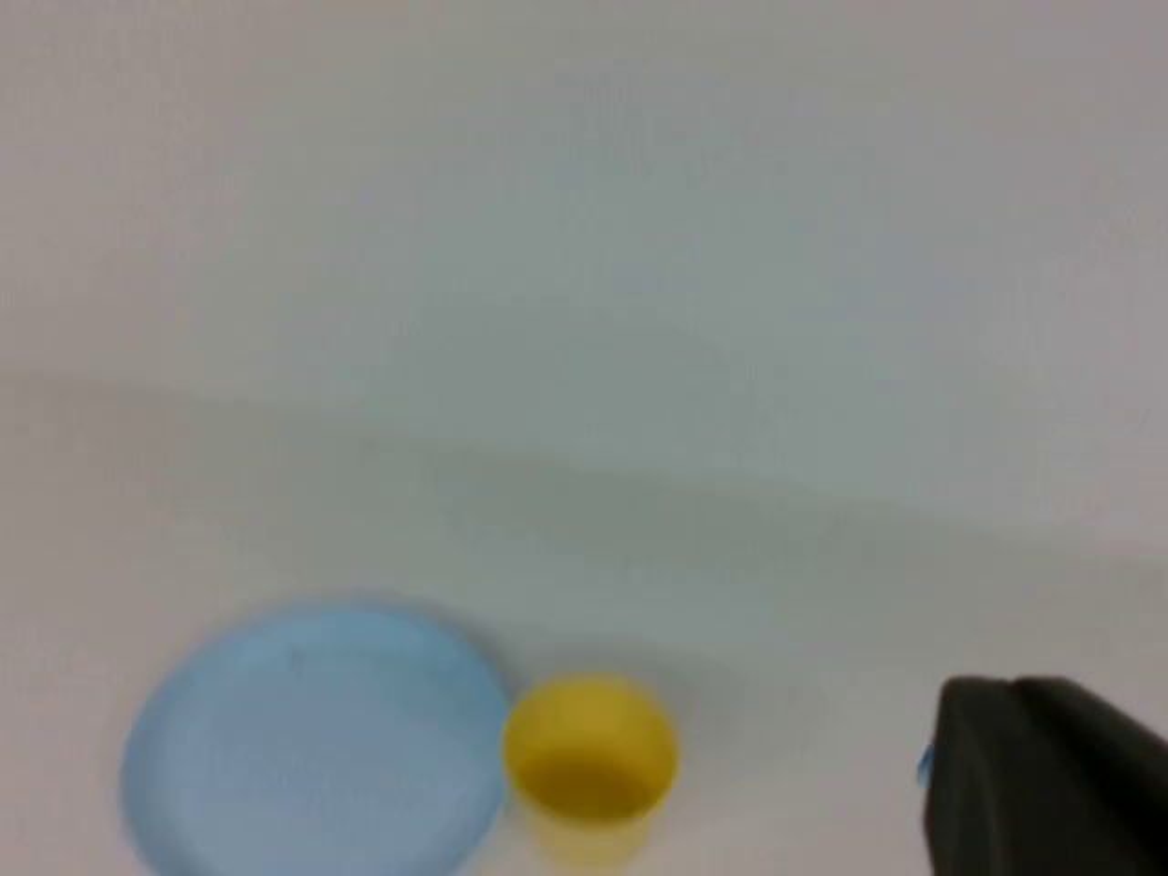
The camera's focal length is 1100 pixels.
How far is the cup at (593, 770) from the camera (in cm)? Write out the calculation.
Real span ≈ 7.7 cm
Opposite edges: (508, 770), (676, 770)
Span in the image = 676 - 508 = 168 px
Depth = focal length × real span / span in the image = 1100 × 7.7 / 168 = 50.4 cm
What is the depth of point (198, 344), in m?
0.709
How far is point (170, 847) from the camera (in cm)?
51.2
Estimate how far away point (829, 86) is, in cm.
53.8
